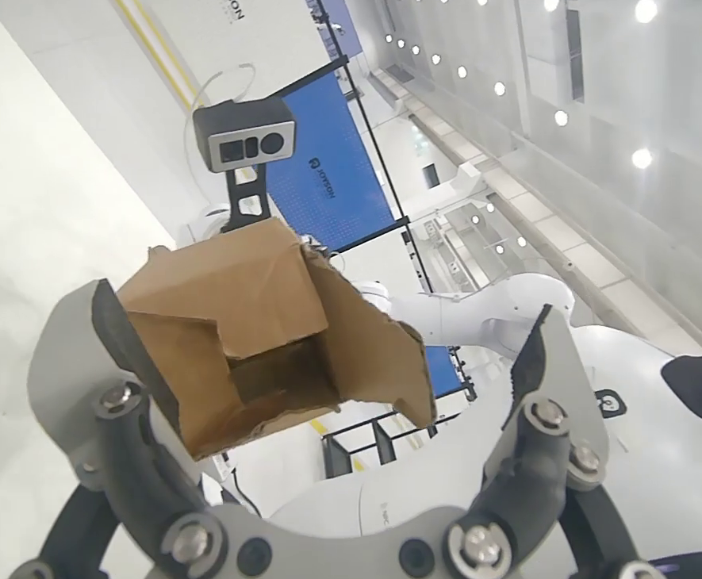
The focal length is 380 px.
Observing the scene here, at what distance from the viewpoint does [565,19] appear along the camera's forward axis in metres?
4.12

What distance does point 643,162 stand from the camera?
406.1cm

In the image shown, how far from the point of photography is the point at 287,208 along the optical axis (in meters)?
3.31

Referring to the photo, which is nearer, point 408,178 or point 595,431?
point 595,431

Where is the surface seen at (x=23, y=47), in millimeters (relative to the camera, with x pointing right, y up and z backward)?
(-1289, 953, -1363)

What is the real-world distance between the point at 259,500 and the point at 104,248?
59.38 inches

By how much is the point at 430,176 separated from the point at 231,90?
453.9 centimetres

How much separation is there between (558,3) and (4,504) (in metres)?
5.69

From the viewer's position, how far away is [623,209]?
4579mm

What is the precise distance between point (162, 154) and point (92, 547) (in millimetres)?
2499

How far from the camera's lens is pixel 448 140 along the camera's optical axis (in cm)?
663.6

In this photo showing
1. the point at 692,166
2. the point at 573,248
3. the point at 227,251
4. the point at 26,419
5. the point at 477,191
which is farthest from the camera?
the point at 477,191

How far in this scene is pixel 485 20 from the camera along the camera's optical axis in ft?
16.99

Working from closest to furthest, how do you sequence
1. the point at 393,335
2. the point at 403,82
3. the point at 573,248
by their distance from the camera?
the point at 393,335 → the point at 573,248 → the point at 403,82

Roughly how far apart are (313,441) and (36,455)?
2300 millimetres

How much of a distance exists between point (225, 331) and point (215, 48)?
3.04 m

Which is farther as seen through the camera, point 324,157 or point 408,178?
point 408,178

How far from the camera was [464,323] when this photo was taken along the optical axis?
0.62 meters

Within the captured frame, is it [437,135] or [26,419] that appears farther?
[437,135]

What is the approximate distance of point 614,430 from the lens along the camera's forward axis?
0.36 m

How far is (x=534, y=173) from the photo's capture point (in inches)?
227.13

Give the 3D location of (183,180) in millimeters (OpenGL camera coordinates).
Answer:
(-1042, 679, -2319)

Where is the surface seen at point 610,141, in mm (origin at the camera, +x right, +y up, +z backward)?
(3003, 1711, -4344)
